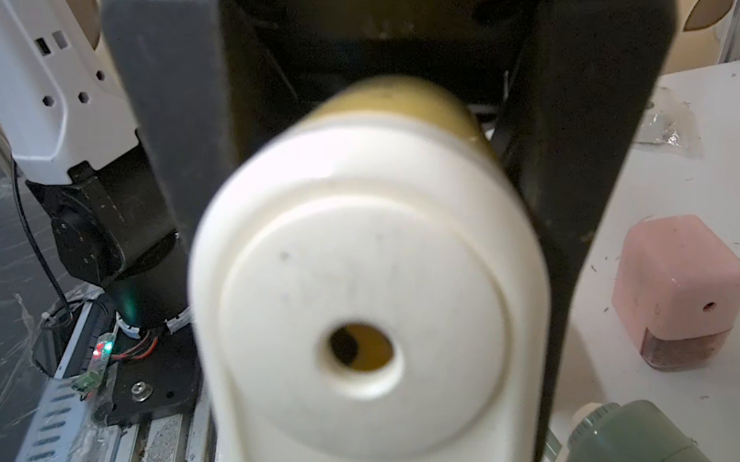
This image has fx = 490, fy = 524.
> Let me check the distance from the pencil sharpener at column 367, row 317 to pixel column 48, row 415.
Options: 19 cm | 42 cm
42 cm
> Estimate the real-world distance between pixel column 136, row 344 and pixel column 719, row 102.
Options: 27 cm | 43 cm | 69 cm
69 cm
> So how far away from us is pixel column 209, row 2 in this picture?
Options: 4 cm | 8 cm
8 cm
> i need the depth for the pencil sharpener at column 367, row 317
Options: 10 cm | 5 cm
5 cm
